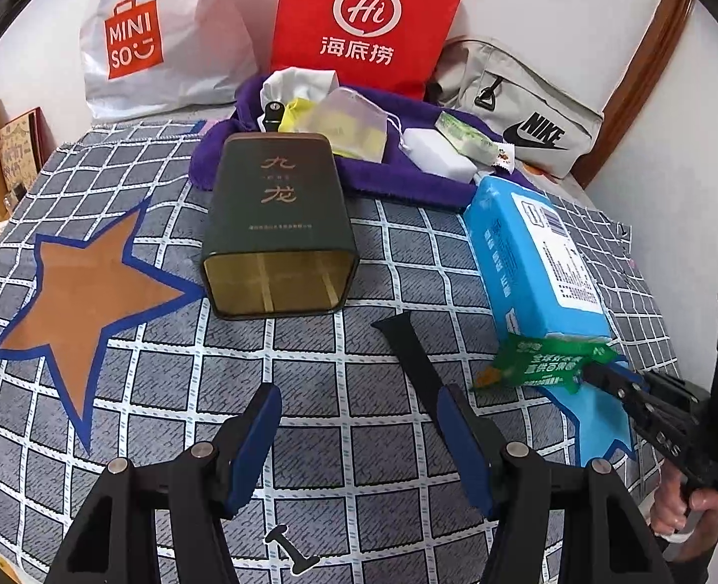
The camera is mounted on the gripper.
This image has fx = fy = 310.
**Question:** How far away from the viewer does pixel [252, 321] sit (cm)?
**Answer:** about 17.9 centimeters

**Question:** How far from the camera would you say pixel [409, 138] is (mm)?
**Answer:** about 312 millimeters

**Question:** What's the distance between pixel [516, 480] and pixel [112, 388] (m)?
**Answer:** about 0.198 meters

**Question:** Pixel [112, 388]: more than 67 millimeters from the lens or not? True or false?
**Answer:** true

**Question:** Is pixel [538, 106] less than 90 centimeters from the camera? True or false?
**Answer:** true

